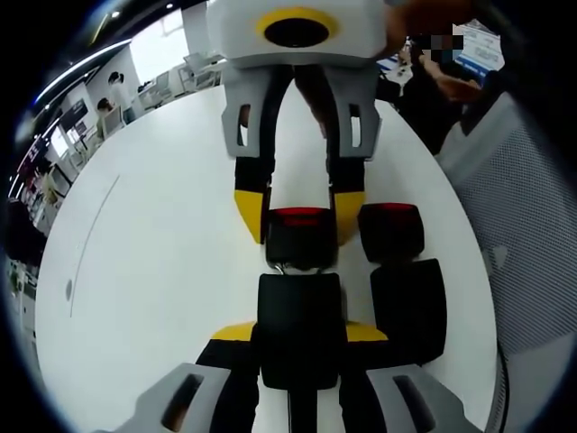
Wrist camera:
| estimated depth of point (246,76) (centimetres) | 8.7 |
| direct distance point (246,76)–point (343,128) (centimetres) | 7.0 |
| point (460,202) to point (317,200) dist (centimetres) | 21.8 |
| point (317,200) observed depth (centimetres) | 18.6 |
| point (343,128) camera depth (centimetres) | 10.6 |
| point (349,193) distance to camera (centimetres) | 12.7 |
| nearest pick (point (429,257), point (393,160)) | point (429,257) |
| distance between point (349,193) and point (429,257) (centimetres) | 10.7 |
